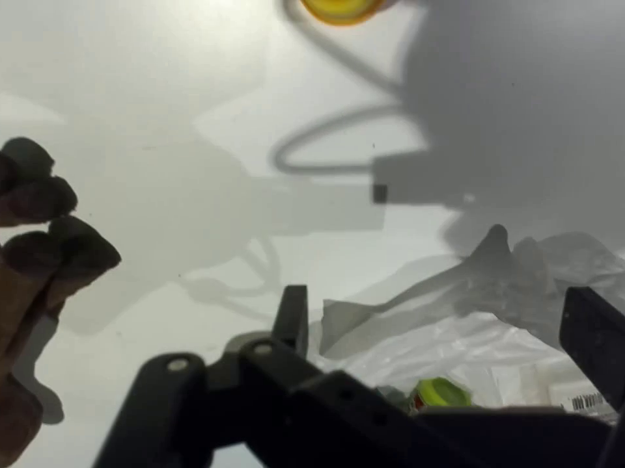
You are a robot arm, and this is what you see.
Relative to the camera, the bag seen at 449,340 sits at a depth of 304 mm.
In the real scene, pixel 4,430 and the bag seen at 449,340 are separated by 310 mm, point to point.
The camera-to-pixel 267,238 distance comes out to 321 mm.
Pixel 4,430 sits 345 mm from the camera.
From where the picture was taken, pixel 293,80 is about 271 mm away.
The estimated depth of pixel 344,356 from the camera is 295 mm.
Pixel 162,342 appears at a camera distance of 372 mm.
